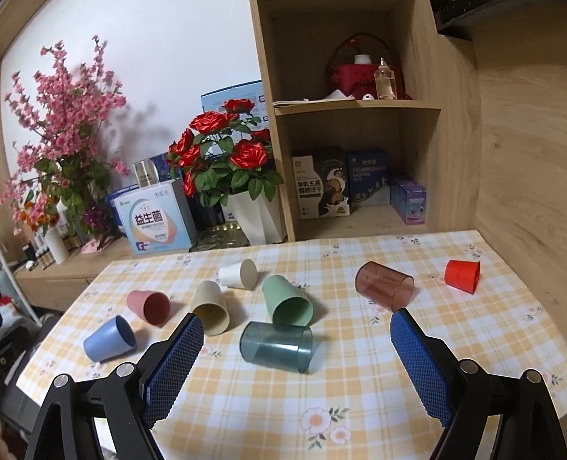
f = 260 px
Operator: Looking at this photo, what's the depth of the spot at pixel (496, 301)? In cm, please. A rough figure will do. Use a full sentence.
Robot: The distance between the lens and the spot at pixel (496, 301) is 35 cm.
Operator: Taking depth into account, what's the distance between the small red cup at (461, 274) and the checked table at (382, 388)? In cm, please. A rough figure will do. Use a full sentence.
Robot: Measured in 3D, the distance from the small red cup at (461, 274) to the checked table at (382, 388) is 27 cm.
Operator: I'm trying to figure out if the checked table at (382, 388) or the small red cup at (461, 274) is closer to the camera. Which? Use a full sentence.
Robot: The nearer to the camera, of the checked table at (382, 388) and the small red cup at (461, 274), is the checked table.
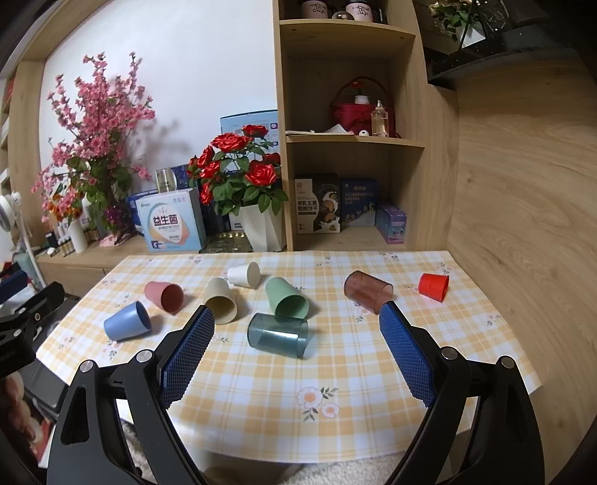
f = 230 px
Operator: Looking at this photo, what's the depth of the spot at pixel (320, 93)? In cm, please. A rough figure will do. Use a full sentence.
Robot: The distance between the lens and the spot at pixel (320, 93) is 78 cm.
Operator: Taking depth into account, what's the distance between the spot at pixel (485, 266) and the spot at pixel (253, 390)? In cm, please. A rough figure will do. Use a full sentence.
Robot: Measured in 3D, the distance from the spot at pixel (485, 266) to the spot at pixel (253, 390) is 62 cm.
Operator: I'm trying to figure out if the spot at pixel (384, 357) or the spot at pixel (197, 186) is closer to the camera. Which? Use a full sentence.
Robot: The nearer to the camera, of the spot at pixel (384, 357) and the spot at pixel (197, 186), is the spot at pixel (384, 357).
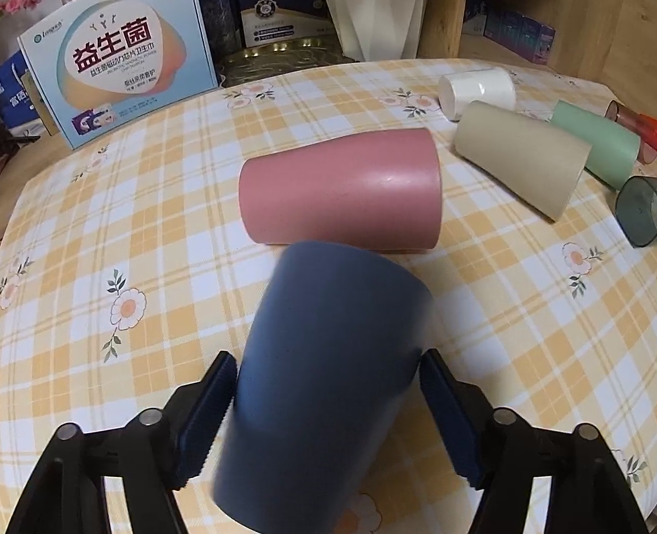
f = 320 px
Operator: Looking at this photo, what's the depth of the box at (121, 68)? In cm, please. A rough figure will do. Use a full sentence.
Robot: The distance between the lens and the box at (121, 68) is 31 cm.
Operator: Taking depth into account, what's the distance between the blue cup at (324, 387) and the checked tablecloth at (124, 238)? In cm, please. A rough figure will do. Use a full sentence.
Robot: Measured in 3D, the distance from the blue cup at (324, 387) to the checked tablecloth at (124, 238) is 21 cm.
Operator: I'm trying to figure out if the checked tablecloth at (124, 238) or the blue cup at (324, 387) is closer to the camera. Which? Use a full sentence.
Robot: The nearer to the camera, of the checked tablecloth at (124, 238) and the blue cup at (324, 387), is the blue cup.
